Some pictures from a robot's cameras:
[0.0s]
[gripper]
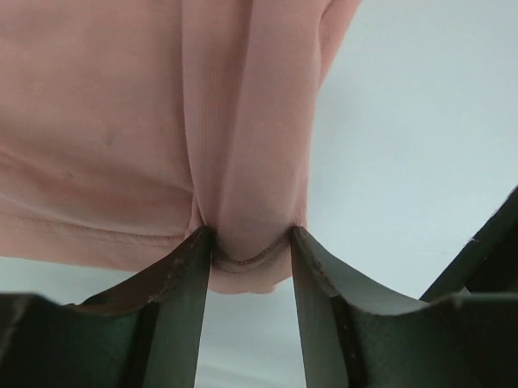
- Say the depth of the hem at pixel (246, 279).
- 6.0 inches
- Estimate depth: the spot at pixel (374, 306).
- 2.6 inches
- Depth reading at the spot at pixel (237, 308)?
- 7.5 inches
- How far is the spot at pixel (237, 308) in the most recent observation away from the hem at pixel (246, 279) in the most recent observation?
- 1.8 inches
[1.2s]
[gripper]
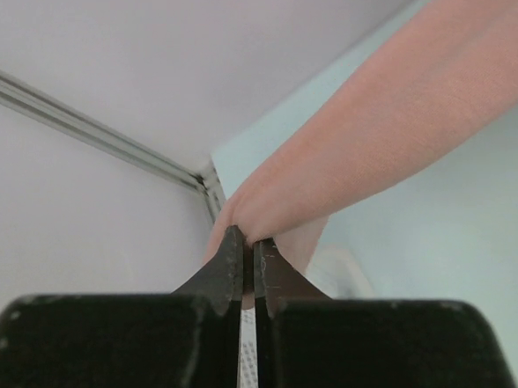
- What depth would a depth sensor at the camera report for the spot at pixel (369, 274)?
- 20.1 inches
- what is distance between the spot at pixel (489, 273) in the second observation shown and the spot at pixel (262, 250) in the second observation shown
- 17.3 inches
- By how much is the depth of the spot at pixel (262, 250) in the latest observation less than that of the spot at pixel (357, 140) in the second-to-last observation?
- 1.1 inches
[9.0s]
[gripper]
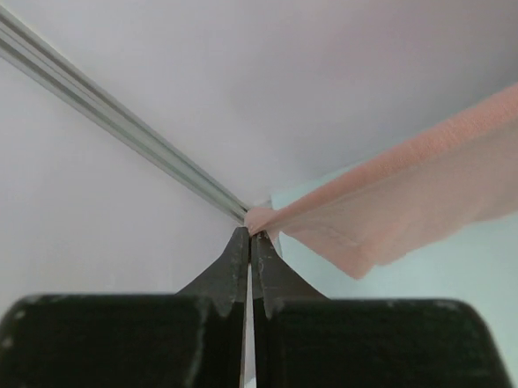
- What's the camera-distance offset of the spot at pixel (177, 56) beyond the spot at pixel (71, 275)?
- 2.9 inches
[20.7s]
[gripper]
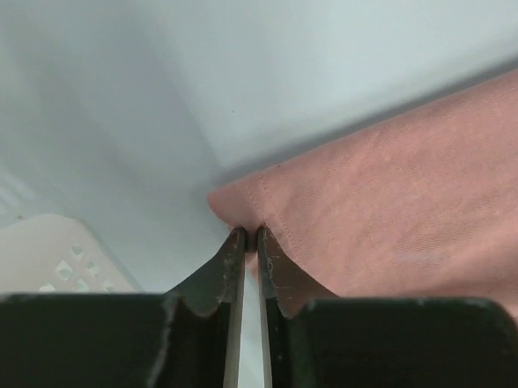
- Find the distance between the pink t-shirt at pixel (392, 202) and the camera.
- 5.6 inches
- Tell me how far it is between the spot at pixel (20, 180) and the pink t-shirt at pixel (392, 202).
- 6.6 inches
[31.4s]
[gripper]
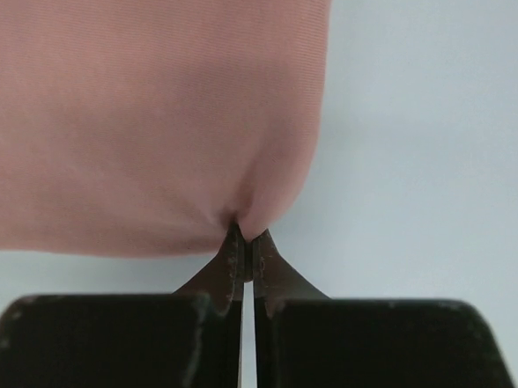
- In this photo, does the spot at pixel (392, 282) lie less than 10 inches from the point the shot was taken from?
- yep
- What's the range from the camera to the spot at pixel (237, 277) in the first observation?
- 6.0 inches
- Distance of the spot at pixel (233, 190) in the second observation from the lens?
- 27.2 inches
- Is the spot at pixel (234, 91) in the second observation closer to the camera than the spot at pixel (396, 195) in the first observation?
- nope
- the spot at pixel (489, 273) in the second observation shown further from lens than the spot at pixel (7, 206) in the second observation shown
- yep
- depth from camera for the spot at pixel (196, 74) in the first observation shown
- 4.6 inches
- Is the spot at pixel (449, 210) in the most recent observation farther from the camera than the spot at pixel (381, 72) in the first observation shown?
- yep
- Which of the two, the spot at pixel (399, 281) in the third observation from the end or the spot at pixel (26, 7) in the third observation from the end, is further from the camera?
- the spot at pixel (399, 281) in the third observation from the end
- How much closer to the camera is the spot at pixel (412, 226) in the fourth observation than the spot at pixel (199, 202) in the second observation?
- 23.8 inches
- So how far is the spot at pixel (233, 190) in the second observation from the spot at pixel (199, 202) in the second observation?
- 4.1 inches
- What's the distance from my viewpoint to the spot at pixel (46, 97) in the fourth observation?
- 5.4 inches
